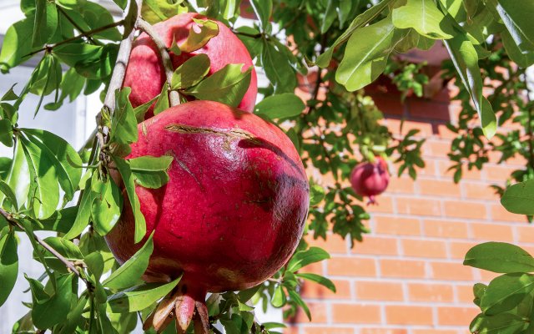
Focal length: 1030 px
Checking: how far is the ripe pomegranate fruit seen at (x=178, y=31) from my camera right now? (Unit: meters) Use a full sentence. From the viewpoint of this photo, the ripe pomegranate fruit seen at (x=178, y=31) is 0.648 m away.
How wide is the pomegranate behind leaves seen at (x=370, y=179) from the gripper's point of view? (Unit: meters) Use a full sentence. The pomegranate behind leaves seen at (x=370, y=179) measures 0.063 m across.
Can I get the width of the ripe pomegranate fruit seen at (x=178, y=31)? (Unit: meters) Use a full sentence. The physical width of the ripe pomegranate fruit seen at (x=178, y=31) comes out to 0.076 m.
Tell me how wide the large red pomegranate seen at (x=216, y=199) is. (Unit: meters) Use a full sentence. From the image, the width of the large red pomegranate seen at (x=216, y=199) is estimated at 0.097 m.
